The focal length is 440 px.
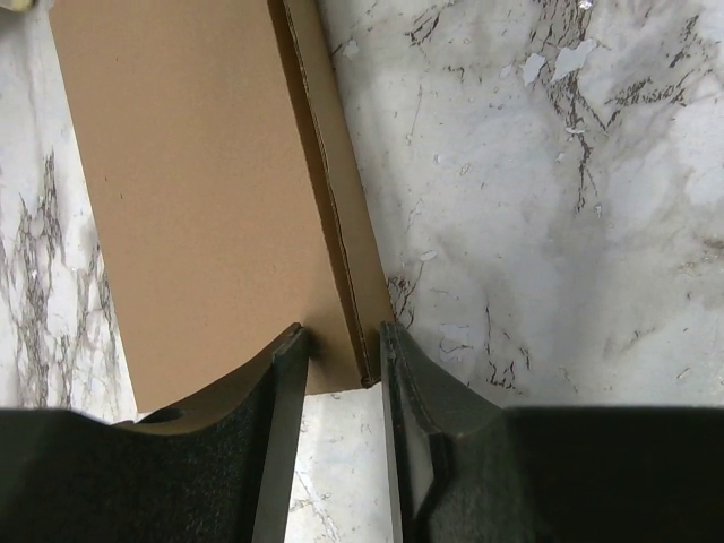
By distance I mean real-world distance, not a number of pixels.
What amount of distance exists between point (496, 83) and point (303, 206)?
0.07 m

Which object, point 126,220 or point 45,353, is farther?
point 45,353

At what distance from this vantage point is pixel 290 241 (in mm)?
148

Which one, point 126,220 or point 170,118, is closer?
point 170,118

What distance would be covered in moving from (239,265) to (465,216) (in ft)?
0.27

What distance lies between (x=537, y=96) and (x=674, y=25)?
0.118 feet

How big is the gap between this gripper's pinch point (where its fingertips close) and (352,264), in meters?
0.02

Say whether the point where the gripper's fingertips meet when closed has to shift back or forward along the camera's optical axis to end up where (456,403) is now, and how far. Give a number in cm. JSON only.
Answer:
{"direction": "back", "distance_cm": 6.9}

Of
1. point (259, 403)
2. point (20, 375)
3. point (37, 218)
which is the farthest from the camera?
point (20, 375)

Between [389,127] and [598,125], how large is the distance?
6.8 centimetres

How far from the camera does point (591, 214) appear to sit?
0.13 metres

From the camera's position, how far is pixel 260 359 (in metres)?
0.11

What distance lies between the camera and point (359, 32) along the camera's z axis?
0.535 ft

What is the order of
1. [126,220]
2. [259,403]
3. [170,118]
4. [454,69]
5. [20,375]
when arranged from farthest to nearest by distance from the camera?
1. [20,375]
2. [126,220]
3. [170,118]
4. [454,69]
5. [259,403]

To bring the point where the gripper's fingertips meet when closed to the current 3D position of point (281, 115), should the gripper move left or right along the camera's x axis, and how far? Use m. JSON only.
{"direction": "left", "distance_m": 0.021}

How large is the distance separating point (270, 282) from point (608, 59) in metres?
0.12

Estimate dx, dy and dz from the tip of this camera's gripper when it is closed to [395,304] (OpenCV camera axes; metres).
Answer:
(0.018, -0.008, 0.018)

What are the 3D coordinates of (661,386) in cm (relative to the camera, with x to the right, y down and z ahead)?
(8.4, 3.1, 12.5)

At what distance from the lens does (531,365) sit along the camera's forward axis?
0.14m

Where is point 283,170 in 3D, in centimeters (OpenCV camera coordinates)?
(-2.7, -3.5, 14.7)

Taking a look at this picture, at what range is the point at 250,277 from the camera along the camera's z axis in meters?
0.16

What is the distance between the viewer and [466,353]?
0.506 ft

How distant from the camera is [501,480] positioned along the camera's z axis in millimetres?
33

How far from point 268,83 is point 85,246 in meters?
0.20

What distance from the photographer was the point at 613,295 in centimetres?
12.9

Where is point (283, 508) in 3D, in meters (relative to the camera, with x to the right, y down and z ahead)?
(-0.018, 0.051, 0.098)
